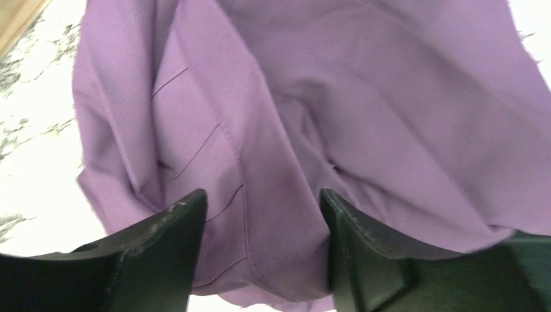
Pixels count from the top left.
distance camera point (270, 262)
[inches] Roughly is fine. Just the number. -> 5
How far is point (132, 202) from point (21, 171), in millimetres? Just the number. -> 175
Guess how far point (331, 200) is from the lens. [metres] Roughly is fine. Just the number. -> 0.12
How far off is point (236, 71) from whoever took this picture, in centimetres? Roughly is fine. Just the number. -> 15
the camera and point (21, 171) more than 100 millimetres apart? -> yes
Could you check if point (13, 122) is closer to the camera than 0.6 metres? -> yes
